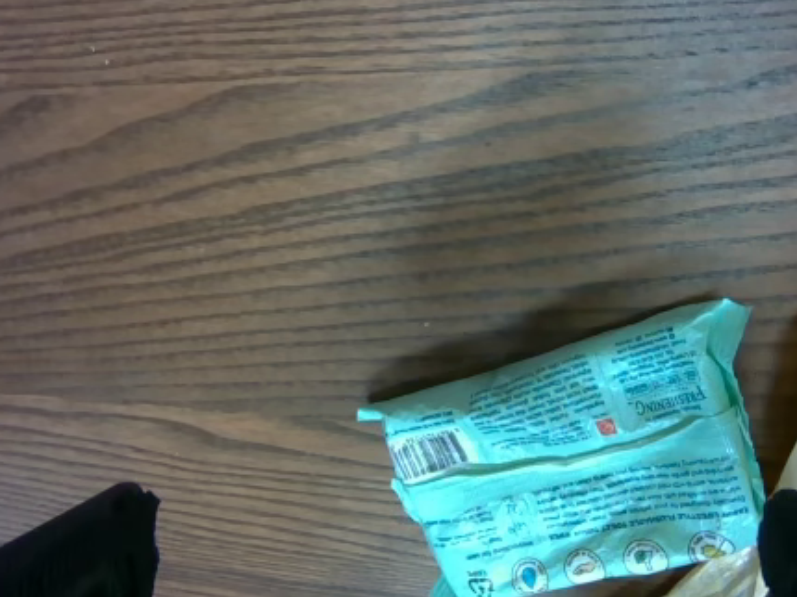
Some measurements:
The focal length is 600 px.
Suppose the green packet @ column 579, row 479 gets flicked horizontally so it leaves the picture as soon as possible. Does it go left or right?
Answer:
right
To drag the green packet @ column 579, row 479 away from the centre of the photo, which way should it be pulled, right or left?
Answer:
right
